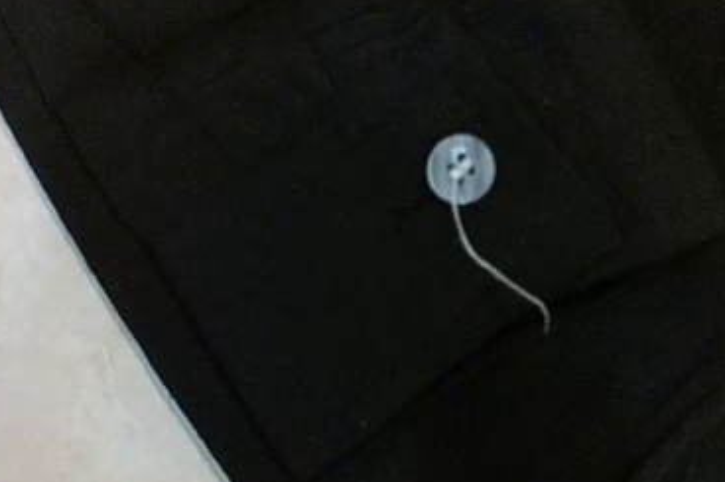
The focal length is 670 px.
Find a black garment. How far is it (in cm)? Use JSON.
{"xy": [227, 42], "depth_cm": 11.8}
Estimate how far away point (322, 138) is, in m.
0.118
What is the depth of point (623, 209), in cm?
10.6
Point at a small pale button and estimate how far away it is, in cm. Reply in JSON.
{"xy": [463, 156], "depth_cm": 11.2}
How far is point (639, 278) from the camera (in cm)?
11.5
